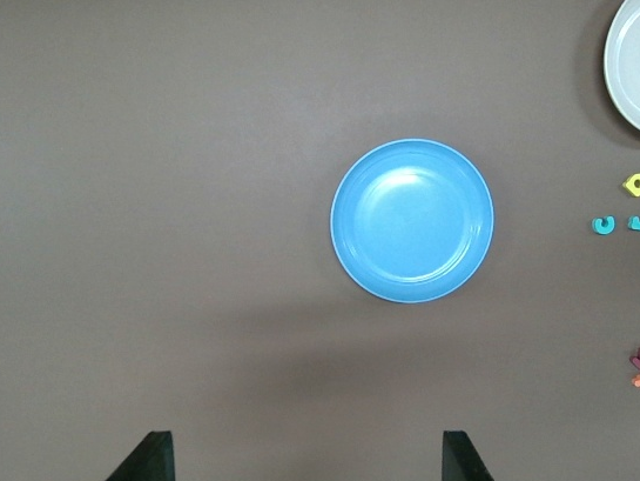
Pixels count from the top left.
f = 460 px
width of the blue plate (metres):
0.196
